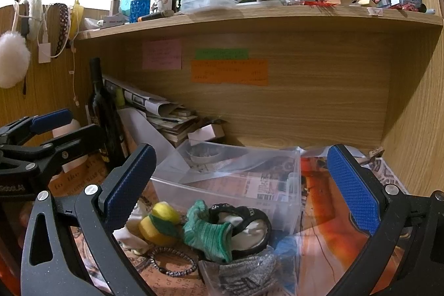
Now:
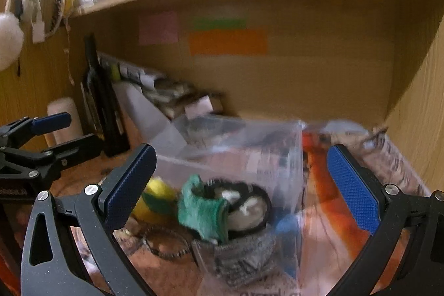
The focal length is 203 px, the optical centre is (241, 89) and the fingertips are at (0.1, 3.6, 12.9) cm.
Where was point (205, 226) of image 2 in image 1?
[210, 247]
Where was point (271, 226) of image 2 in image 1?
[271, 246]
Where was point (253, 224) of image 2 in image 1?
[254, 245]
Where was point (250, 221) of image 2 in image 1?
[251, 243]
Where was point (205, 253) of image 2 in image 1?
[211, 271]
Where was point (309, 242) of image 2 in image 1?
[306, 260]
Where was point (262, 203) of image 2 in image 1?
[263, 225]
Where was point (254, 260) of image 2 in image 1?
[256, 278]
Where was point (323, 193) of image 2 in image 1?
[321, 215]
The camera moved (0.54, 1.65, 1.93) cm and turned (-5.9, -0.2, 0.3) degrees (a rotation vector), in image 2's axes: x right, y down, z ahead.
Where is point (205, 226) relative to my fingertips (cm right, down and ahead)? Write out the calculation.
Match in image 1: (210, 247)
Lens distortion: too large to triangulate
Depth by eye ≈ 18.9 cm
Right of the camera ≈ -4.1 cm
Down from the camera ≈ 15.5 cm
From the fingertips = (right, down, depth) - fingertips = (-4.1, 15.5, 18.9) - (0.1, 3.6, 12.9) = (-4.2, 11.9, 6.0) cm
Between the fingers? no
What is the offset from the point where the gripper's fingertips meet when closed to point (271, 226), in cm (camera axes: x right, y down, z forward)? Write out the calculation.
Match in image 1: (271, 246)
Lens distortion: too large to triangulate
Depth by eye ≈ 23.3 cm
Right of the camera ≈ 4.3 cm
Down from the camera ≈ 19.0 cm
From the fingertips = (right, down, depth) - fingertips = (4.3, 19.0, 23.3) - (0.1, 3.6, 12.9) = (4.2, 15.4, 10.4) cm
Between the fingers? no
